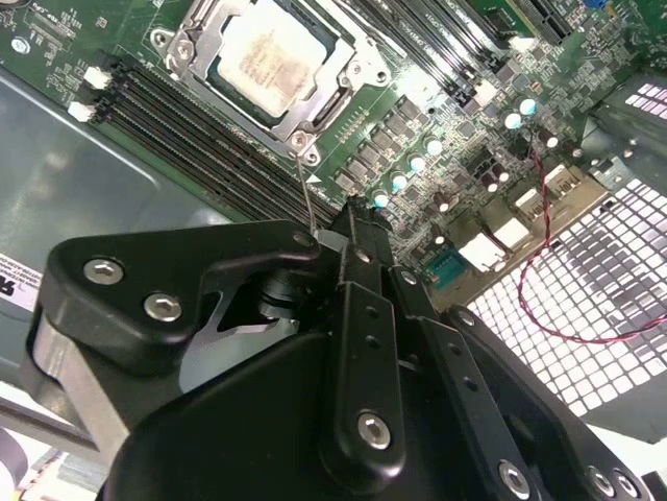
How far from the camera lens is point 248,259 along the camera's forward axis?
0.094m

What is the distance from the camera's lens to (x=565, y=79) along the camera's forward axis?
0.206 m

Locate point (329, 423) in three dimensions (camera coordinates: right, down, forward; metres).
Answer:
(0.000, 0.026, 0.063)

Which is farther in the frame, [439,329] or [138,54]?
[138,54]

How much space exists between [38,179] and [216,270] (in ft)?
0.684

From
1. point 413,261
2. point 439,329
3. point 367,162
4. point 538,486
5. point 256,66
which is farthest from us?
point 413,261

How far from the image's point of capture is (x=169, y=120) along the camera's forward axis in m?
0.218

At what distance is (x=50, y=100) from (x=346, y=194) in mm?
165

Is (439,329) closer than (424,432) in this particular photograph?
No

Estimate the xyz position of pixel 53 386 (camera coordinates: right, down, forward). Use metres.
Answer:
(-0.051, 0.025, 0.075)

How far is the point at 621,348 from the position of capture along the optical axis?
0.157m

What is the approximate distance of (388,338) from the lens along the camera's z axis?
8.6cm

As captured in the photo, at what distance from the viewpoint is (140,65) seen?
20.2 cm

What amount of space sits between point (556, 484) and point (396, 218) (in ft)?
0.603

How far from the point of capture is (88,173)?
230mm

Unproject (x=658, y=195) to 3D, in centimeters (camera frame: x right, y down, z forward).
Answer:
(14.4, -2.3, 18.0)

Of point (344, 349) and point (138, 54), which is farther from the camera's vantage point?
point (138, 54)

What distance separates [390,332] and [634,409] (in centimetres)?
11.5

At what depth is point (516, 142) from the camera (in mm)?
222

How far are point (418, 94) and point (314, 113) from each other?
0.054m

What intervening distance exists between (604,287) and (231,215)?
0.645 feet

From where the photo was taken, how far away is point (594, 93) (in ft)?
0.687

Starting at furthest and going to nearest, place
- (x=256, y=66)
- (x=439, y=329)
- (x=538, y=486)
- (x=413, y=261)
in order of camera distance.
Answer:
(x=413, y=261), (x=256, y=66), (x=439, y=329), (x=538, y=486)
